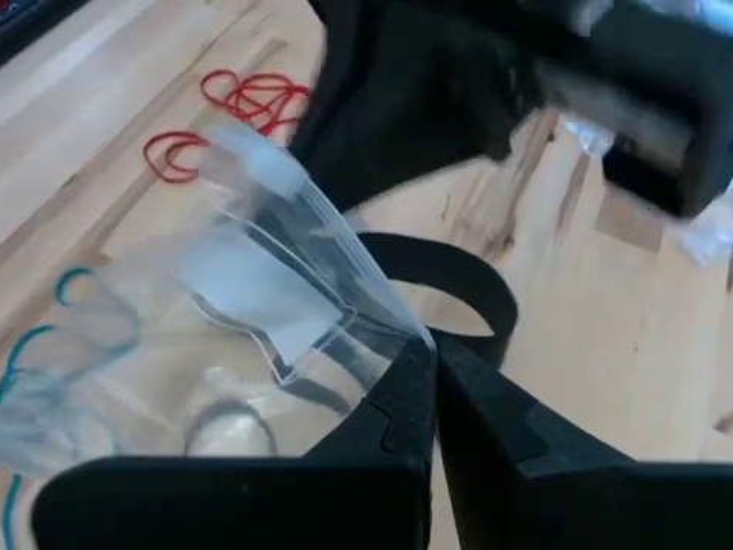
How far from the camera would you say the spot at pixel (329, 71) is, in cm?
About 15.4 cm
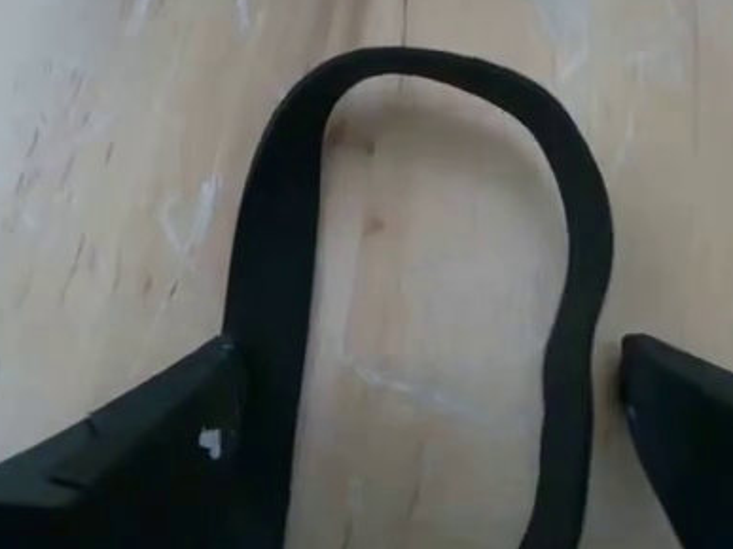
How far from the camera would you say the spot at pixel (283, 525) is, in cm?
About 10.2 cm
